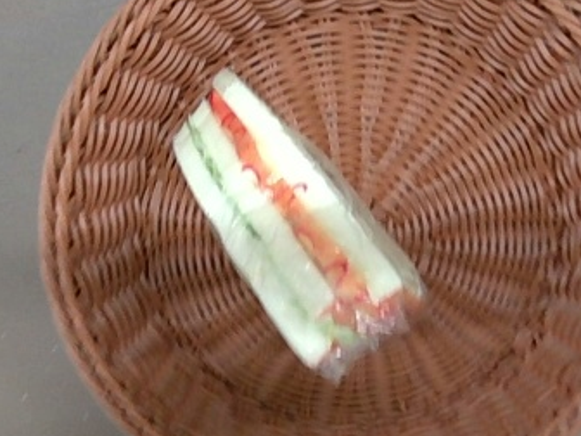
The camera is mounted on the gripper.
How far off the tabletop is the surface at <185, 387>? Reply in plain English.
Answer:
Relative to the tabletop, the height of the surface at <185, 387> is 2.4 cm.
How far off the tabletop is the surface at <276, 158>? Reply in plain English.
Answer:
Measured up from the tabletop, the surface at <276, 158> is at 8.0 cm.
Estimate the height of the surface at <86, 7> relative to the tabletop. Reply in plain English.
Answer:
Relative to the tabletop, the height of the surface at <86, 7> is 0.0 cm.
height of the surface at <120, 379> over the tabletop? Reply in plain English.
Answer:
Measured up from the tabletop, the surface at <120, 379> is at 4.8 cm.
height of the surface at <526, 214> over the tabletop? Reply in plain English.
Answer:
The surface at <526, 214> is 1.5 cm above the tabletop.
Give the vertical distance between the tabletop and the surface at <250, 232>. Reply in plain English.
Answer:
The surface at <250, 232> is 9.3 cm above the tabletop.
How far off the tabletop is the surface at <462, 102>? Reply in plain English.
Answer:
Relative to the tabletop, the height of the surface at <462, 102> is 1.5 cm.
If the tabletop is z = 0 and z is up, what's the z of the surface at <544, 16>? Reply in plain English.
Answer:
Measured up from the tabletop, the surface at <544, 16> is at 5.3 cm.
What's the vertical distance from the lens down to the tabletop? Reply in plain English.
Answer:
The lens's height over the tabletop is 36.0 cm.
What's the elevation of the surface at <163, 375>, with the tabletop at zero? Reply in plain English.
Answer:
Measured up from the tabletop, the surface at <163, 375> is at 2.9 cm.
